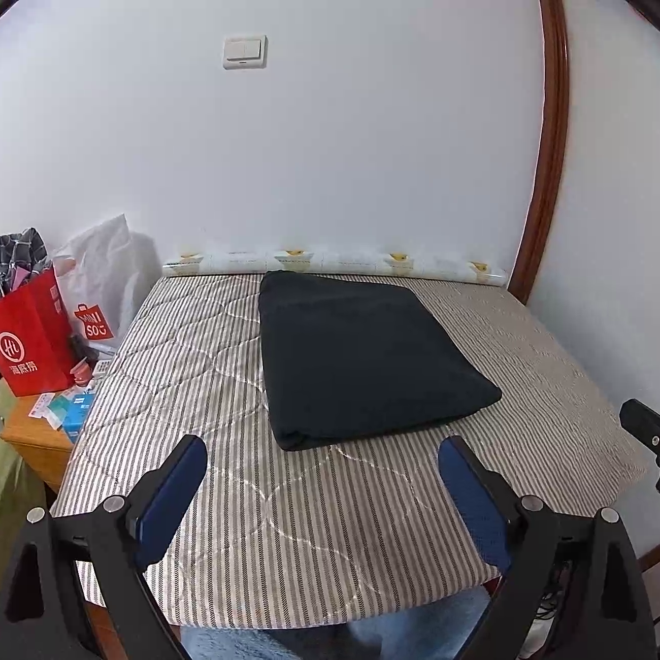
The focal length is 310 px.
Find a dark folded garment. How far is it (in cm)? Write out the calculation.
Pixel: (363, 356)
Edge pixels: (262, 365), (448, 334)
Size in pixels = √((448 - 262)² + (365 - 334)²) = 189 px
True size ≈ 25.0 cm
Depth = focal length · true size / size in pixels = 310 · 25.0 / 189 = 41.0 cm
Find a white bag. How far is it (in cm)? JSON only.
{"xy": [103, 284], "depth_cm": 52.6}
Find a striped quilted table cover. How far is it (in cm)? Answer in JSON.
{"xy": [327, 532], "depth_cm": 25.4}
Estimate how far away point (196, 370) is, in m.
0.41
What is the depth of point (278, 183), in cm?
58.8
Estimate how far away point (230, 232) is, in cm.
63.8
